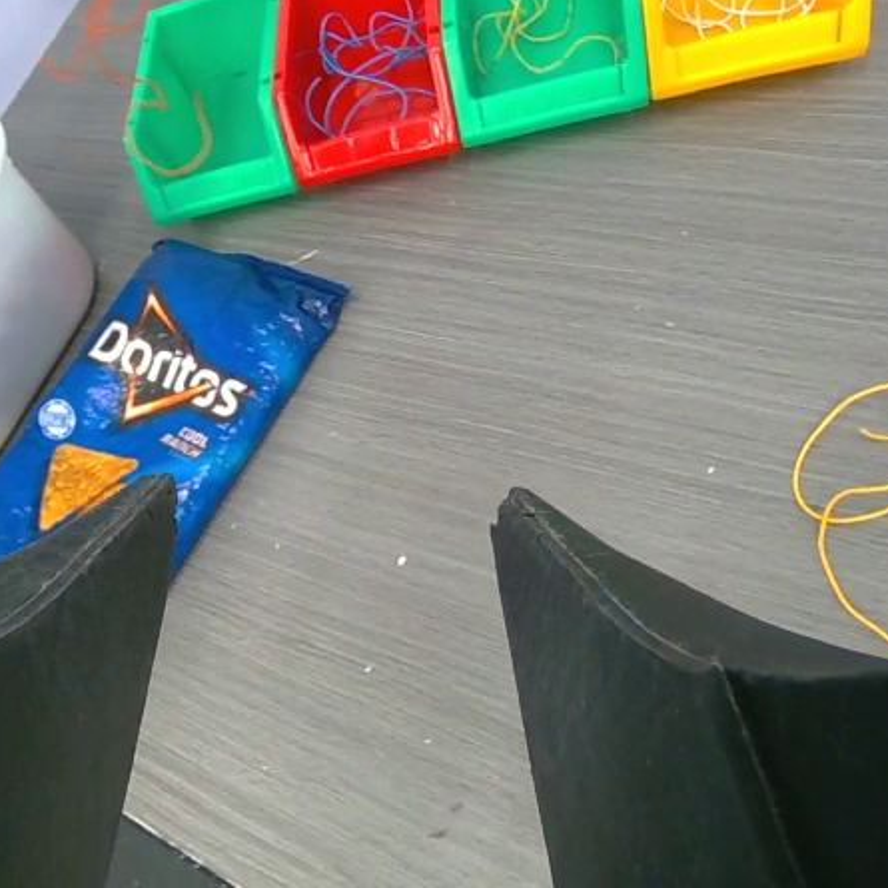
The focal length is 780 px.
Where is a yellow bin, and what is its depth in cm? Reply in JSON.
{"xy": [745, 4], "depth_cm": 50.1}
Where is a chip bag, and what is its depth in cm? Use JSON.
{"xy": [176, 388], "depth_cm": 52.2}
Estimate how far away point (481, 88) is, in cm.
56.0
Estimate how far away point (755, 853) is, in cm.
6.2
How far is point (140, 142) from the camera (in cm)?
57.7
